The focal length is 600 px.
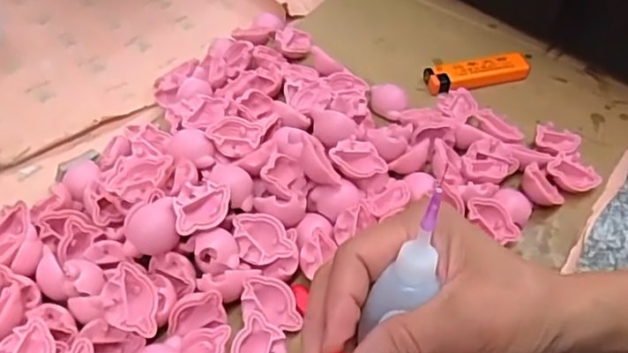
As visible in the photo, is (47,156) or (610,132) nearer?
(47,156)

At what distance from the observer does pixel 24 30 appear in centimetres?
49.3

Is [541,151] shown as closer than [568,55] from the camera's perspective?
Yes

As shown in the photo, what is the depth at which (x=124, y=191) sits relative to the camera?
0.34 metres

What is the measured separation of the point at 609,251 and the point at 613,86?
0.17 meters

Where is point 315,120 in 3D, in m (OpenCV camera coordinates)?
(0.001, -0.037, 0.393)

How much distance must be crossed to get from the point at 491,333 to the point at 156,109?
29.1 centimetres

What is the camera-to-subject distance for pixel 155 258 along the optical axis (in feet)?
1.08

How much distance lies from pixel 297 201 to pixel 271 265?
4.1 cm

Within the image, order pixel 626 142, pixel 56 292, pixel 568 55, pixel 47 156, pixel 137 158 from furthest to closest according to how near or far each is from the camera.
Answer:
1. pixel 568 55
2. pixel 626 142
3. pixel 47 156
4. pixel 137 158
5. pixel 56 292

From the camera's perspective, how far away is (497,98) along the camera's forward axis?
46.1 cm

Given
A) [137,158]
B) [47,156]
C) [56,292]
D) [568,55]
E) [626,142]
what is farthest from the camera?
[568,55]

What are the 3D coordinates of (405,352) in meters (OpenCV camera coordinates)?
(0.037, 0.071, 0.240)

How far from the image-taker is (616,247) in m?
0.38

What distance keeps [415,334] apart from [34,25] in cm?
42.1

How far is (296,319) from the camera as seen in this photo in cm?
32.4

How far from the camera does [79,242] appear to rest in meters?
0.34

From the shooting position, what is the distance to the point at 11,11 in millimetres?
509

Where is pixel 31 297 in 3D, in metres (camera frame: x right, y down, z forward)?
(-0.148, 0.064, 0.315)

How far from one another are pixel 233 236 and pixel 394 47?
24.9 centimetres

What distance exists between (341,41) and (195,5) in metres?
0.13

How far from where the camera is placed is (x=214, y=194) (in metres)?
0.33

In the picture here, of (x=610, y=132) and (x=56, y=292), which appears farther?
(x=610, y=132)
